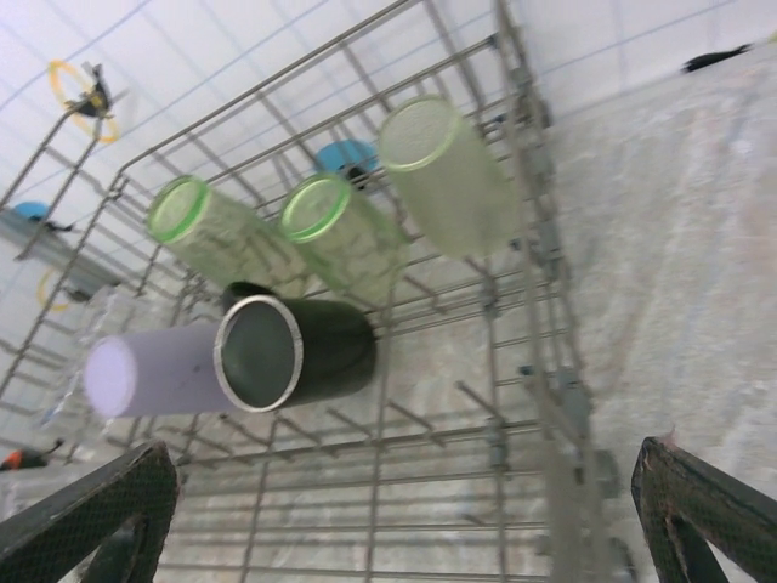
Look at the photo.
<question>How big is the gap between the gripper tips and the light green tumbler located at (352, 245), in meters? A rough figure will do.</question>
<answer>Roughly 0.29m</answer>
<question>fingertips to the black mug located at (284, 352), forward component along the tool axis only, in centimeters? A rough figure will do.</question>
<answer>Roughly 19cm</answer>
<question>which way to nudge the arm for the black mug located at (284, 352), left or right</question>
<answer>Left</answer>
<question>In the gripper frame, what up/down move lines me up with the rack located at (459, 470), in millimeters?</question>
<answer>Down 185mm</answer>
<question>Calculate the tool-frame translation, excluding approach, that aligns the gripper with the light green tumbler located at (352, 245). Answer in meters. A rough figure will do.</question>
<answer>Left 0.04m and down 0.06m</answer>
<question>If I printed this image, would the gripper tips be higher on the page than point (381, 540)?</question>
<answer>Yes</answer>
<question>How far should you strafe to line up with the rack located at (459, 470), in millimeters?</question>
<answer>Right 42mm</answer>
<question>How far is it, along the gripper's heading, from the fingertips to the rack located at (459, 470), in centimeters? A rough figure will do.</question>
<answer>Roughly 17cm</answer>
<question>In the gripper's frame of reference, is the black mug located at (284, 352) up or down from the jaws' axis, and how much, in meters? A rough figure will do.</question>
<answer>Down 0.10m</answer>
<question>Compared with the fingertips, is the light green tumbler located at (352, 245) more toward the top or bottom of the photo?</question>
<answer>Top</answer>
